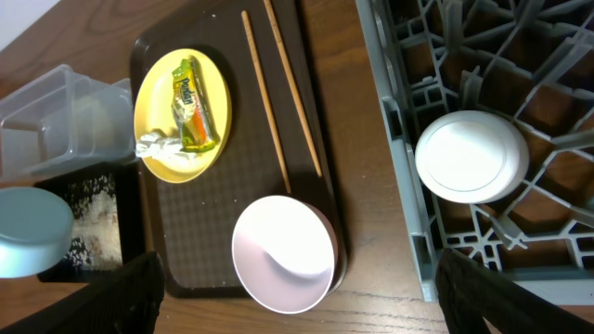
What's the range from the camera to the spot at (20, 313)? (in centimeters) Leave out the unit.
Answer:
66.7
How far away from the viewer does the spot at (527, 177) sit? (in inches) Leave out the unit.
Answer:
9.6
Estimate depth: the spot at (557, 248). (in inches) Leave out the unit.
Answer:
9.3
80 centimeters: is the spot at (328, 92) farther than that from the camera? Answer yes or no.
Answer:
No
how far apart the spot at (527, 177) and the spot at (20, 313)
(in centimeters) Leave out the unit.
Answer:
96.0
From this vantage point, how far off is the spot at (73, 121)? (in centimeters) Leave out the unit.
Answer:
39.7
